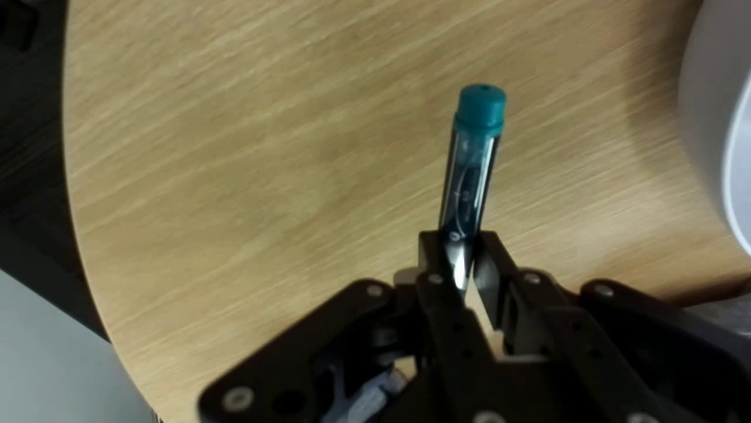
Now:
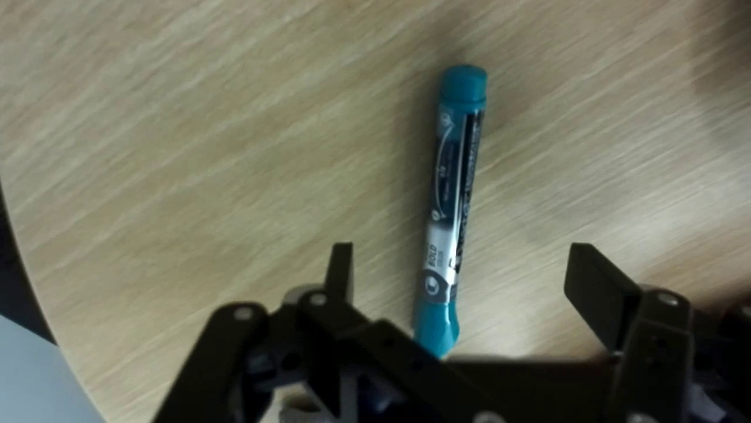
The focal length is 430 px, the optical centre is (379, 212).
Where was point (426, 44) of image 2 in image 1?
[414, 71]
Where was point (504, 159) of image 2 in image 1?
hidden
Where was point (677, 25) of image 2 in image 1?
[614, 72]
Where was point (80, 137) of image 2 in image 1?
[133, 120]
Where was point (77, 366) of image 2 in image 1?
[104, 309]
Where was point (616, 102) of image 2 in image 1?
[565, 128]
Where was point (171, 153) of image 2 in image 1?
[203, 139]
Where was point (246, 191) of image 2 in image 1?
[261, 174]
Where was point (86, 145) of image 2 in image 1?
[137, 127]
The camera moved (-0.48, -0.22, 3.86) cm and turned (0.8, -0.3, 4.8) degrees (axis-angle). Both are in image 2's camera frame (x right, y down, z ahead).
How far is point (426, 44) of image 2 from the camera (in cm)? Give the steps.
Match in image 1: (414, 71)
Lens distortion: small
With the camera's turn undone = (414, 71) rotated by (-0.8, 0.3, -4.8) degrees = (404, 75)
Disparity in y = 75 - 44 = 31 px
Pixels from centre = 75 - 212 = -137 px
Depth = (focal length * move down - pixels from centre * move ahead) / disparity = (430 * (-0.22) - (-137) * 3.86) / 31 = (-94.6 - (-528.82)) / 31 = 434.22 / 31 = 14.0 cm
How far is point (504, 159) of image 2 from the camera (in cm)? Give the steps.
Match in image 1: hidden, so can't triangulate
Depth by eye ≈ 17.0 cm
